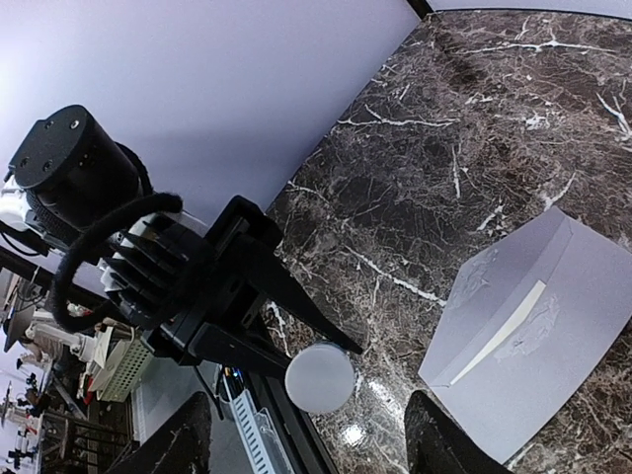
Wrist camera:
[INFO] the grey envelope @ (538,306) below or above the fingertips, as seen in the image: above
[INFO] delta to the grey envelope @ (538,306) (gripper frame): right: 21.1 cm, down: 7.9 cm, forward: 14.2 cm
